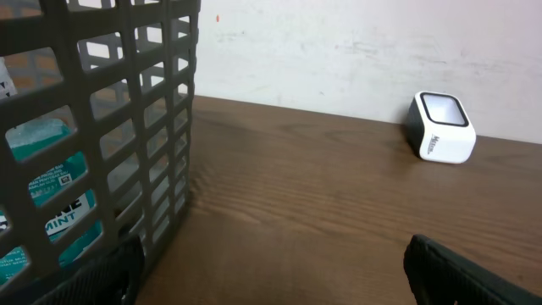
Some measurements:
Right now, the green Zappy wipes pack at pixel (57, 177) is 15.0 centimeters from the gripper tips.
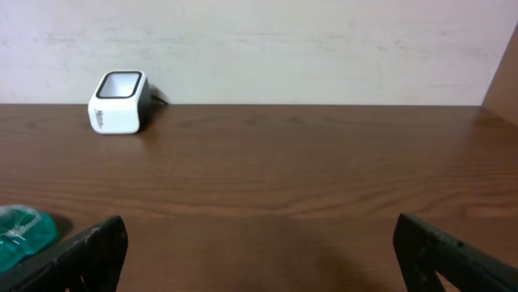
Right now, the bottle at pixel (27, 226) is 28.1 centimeters from the gripper tips.
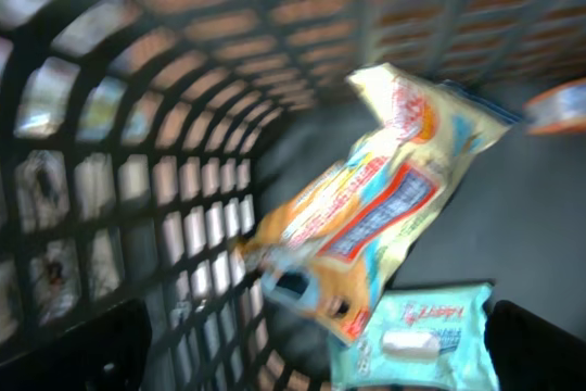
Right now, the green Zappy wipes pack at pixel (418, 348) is 19.5 centimeters from the gripper tips.
